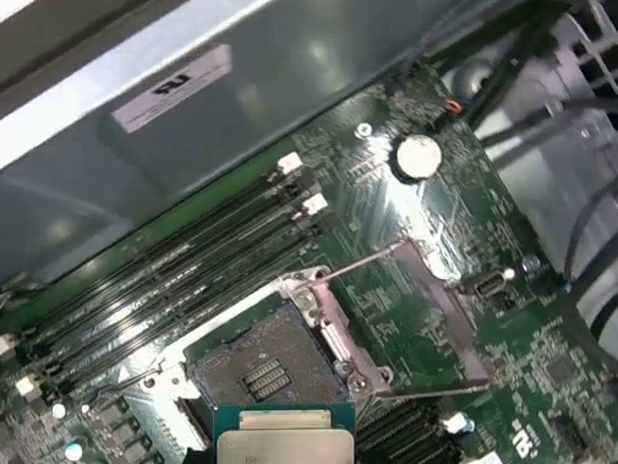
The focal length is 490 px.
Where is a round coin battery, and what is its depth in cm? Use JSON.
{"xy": [419, 154], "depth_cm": 22.0}
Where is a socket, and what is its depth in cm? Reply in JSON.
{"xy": [266, 364], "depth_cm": 22.5}
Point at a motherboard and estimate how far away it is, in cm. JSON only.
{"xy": [552, 376], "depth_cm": 23.1}
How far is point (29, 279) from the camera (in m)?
0.212
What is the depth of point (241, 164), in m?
0.223
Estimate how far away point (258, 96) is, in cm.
15.4
